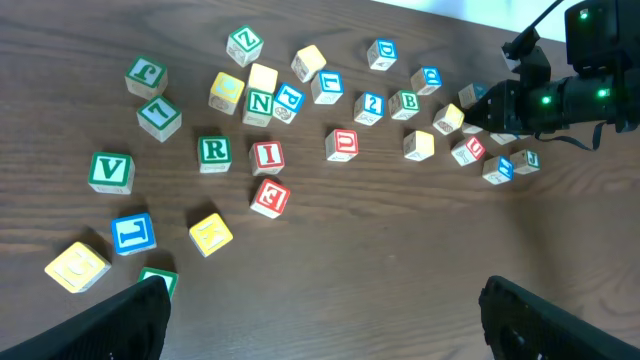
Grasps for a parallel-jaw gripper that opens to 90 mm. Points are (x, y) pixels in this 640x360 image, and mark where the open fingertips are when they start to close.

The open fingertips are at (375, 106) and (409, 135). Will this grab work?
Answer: No

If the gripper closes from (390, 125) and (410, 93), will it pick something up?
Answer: Yes

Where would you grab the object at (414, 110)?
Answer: [[383, 107], [416, 119]]

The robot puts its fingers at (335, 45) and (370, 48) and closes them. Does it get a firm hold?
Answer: No

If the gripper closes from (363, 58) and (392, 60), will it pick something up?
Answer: Yes

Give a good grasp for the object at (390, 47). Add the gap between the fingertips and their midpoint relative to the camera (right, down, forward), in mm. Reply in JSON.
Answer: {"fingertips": [[373, 40], [385, 79]], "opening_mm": 68, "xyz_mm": [85, -181, 487]}

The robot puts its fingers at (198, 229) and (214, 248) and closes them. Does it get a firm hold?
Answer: No

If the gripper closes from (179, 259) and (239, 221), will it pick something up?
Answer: Yes

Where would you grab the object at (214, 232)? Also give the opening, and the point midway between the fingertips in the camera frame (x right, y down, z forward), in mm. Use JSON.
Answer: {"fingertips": [[185, 252], [231, 222]], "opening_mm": 53, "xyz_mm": [-114, 57, 327]}

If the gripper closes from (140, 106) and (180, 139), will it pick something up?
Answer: Yes

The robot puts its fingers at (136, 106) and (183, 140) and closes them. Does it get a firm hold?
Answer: Yes

